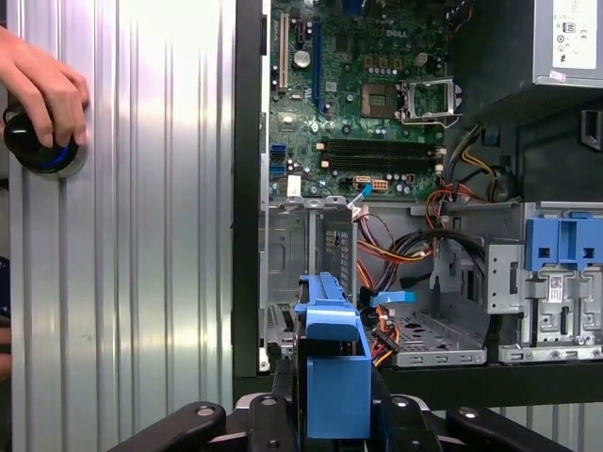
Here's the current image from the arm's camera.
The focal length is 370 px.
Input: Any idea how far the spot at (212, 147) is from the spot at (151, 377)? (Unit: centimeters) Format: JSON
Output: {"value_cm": 28.6}
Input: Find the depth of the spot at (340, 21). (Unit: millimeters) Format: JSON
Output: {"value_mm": 446}
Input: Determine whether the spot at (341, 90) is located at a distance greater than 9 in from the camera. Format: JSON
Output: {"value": true}
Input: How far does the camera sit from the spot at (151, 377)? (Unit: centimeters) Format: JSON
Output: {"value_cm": 44.5}
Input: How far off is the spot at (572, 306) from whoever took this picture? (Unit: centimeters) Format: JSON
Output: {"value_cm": 33.1}
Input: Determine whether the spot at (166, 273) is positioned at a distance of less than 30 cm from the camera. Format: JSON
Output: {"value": false}
